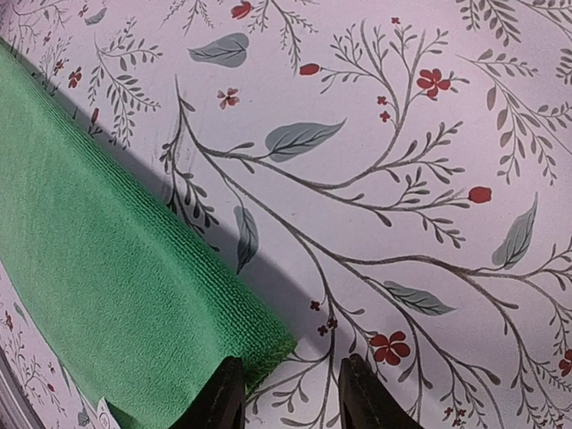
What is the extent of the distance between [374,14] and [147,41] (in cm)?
12.3

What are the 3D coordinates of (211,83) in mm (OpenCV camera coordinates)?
(-35, -60, 129)

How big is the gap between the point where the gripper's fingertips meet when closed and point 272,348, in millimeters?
13

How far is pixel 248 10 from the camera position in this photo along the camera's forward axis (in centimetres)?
12.6

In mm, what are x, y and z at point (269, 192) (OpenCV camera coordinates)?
(-7, -8, 121)

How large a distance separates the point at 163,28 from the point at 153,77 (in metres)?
0.032

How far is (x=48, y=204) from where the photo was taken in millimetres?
155

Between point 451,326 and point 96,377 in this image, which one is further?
point 96,377

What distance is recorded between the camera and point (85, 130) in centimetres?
15.3

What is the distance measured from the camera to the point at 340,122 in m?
0.113

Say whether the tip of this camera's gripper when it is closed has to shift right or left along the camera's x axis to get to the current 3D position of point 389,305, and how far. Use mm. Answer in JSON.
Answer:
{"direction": "right", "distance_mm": 37}

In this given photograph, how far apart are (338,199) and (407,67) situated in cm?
6.1

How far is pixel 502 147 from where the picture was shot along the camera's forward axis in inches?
3.77

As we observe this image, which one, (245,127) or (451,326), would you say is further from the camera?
(245,127)

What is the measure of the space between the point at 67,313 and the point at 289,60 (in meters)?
0.190

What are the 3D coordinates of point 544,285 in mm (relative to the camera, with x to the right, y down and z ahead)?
(103, 29, 89)

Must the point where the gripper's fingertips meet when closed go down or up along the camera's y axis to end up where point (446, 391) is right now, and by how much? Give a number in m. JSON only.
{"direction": "down", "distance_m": 0.022}

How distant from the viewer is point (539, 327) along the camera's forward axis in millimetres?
89

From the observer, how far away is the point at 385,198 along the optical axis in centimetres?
10.9

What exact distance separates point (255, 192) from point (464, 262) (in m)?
0.086

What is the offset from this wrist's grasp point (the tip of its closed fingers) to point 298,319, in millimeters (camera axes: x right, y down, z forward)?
(3, -10, 23)

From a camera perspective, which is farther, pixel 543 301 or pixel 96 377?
pixel 96 377

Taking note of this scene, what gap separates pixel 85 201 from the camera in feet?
0.466

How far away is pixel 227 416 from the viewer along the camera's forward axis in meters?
0.072

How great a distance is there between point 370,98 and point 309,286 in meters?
0.077
